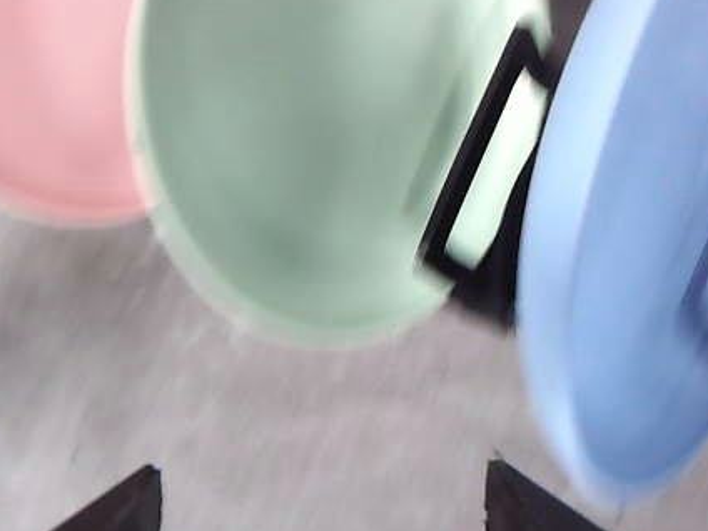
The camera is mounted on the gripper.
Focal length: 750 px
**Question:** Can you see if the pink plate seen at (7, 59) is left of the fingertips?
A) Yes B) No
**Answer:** A

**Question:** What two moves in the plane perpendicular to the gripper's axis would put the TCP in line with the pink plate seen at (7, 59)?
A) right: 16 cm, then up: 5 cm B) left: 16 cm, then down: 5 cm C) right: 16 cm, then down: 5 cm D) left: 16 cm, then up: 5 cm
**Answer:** D

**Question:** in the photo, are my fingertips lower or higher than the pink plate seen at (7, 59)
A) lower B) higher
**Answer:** A

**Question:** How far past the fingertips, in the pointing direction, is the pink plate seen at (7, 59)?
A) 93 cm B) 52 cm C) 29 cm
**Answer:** C

